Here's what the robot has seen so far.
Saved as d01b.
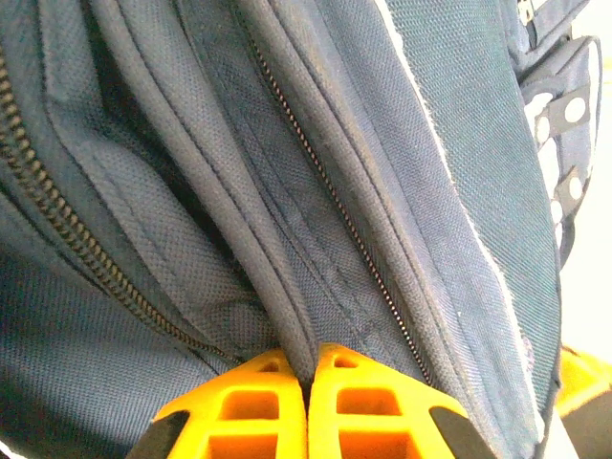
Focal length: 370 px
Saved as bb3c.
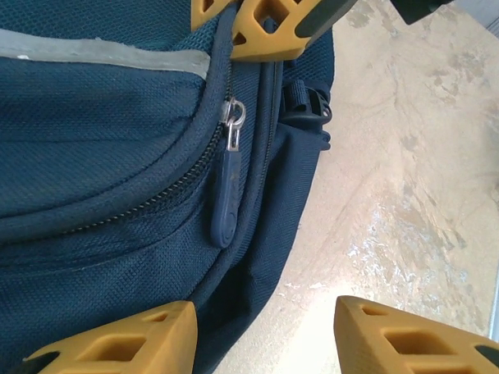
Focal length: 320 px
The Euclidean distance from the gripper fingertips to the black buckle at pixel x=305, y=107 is 0.130 m.
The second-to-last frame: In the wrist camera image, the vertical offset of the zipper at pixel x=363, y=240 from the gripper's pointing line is 0.030 m up.
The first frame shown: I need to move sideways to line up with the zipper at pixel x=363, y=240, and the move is 0.014 m right.
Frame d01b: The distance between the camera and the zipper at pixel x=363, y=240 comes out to 0.089 m.
